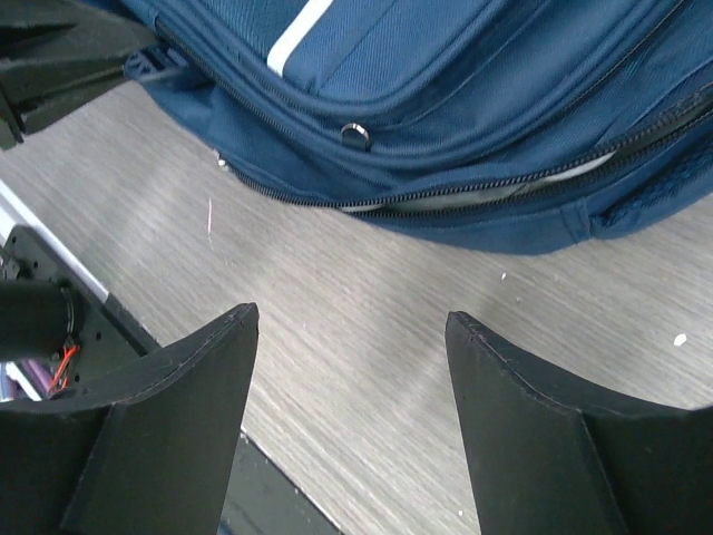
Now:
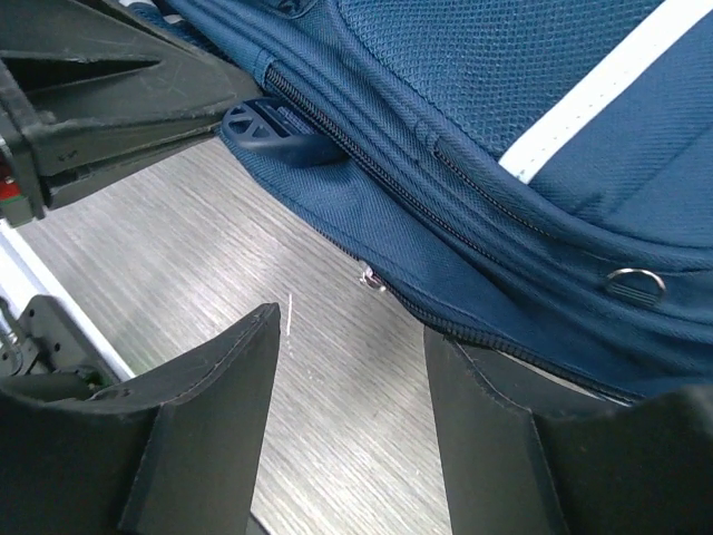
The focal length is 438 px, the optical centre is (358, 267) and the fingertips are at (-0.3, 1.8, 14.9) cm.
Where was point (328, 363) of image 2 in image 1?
[239, 250]
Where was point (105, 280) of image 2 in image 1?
[70, 207]
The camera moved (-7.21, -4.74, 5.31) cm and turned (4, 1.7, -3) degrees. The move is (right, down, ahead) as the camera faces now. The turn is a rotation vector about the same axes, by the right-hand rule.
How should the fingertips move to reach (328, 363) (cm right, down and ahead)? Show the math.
Same point in image 1: (239, 250)
Lens distortion: small
Corrected for the turn = (239, 250) rotated by (-4, -1.7, 3) degrees = (225, 274)
Shift in x = 225 - 328 = -103 px
Pixels from centre = 225 - 358 = -133 px
Depth = (focal length * move right - pixels from centre * move ahead) / shift = (438 * (-7.21) - (-133) * 5.31) / (-103) = (-3157.98 - (-706.23)) / (-103) = -2451.75 / (-103) = 23.8 cm
Right of the camera = (x - centre x) * depth / focal length = (328 - 358) * 23.8 / 438 = -1.6 cm
Down from the camera = (y - centre y) * depth / focal length = (363 - 267) * 23.8 / 438 = 5.2 cm
Offset = (right, down, depth) - fingertips = (-1.6, 5.2, 23.8) - (-0.3, 1.8, 14.9) = (-1.3, 3.4, 8.9) cm
Would the fingertips close on that exact spot? no
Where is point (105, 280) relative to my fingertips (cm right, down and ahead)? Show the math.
Same point in image 1: (70, 207)
Lens distortion: small
Corrected for the turn = (70, 207) rotated by (-4, -1.7, 3) degrees = (56, 222)
Shift in y = 222 - 280 = -58 px
Pixels from centre = 222 - 267 = -45 px
Depth = (focal length * move down - pixels from centre * move ahead) / shift = (438 * (-4.74) - (-45) * 5.31) / (-58) = (-2076.12 - (-238.95)) / (-58) = -1837.17 / (-58) = 31.7 cm
Right of the camera ≈ -18.5 cm
Down from the camera ≈ 1.0 cm
Offset = (right, down, depth) - fingertips = (-18.5, 1.0, 31.7) - (-0.3, 1.8, 14.9) = (-18.2, -0.8, 16.8) cm
Would the fingertips close on that exact spot? no
